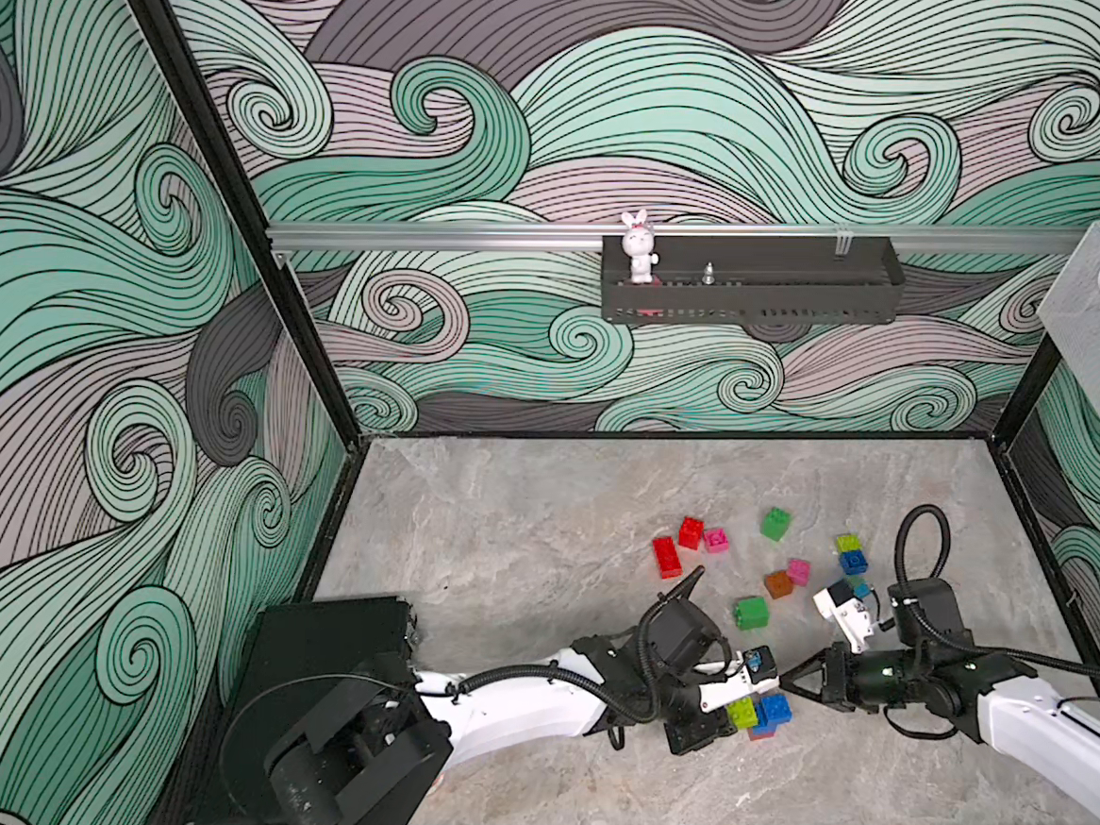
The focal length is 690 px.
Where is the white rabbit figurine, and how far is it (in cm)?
(638, 237), 90.6 cm
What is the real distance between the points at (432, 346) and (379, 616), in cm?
44.9
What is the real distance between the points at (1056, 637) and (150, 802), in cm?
117.2
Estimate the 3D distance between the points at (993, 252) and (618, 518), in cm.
69.4
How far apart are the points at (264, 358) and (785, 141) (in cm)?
79.7
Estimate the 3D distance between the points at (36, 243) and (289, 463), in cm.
48.5
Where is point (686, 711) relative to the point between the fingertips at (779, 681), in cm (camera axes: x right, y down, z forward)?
-11.8, 0.7, -9.1
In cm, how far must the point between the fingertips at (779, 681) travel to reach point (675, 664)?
20.0
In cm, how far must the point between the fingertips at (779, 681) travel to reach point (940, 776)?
24.3
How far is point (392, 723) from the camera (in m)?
0.496
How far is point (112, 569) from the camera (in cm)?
72.8
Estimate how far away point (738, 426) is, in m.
1.261
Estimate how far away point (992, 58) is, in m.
0.820
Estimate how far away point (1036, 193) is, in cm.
94.1
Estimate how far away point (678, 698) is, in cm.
72.4
